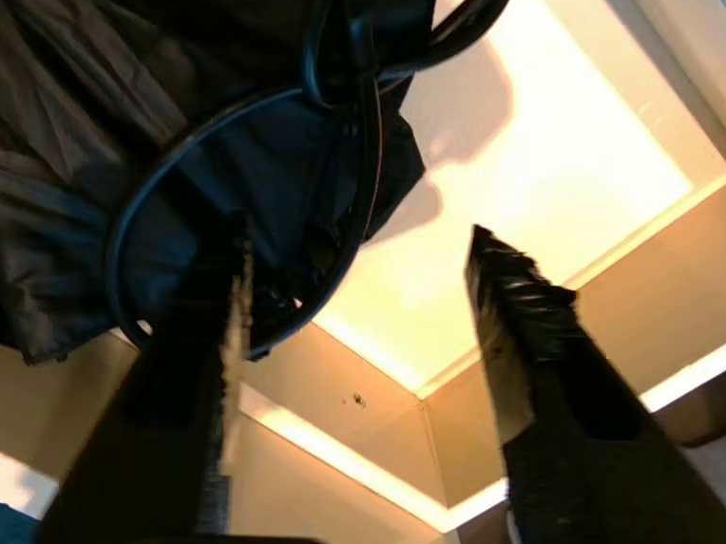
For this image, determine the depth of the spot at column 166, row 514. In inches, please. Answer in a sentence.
Looking through the camera, the spot at column 166, row 514 is about 2.5 inches away.
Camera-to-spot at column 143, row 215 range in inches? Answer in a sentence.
From the viewpoint of this photo, the spot at column 143, row 215 is 6.2 inches away.
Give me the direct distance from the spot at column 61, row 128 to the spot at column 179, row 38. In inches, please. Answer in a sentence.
Between the spot at column 61, row 128 and the spot at column 179, row 38, the distance is 1.4 inches.
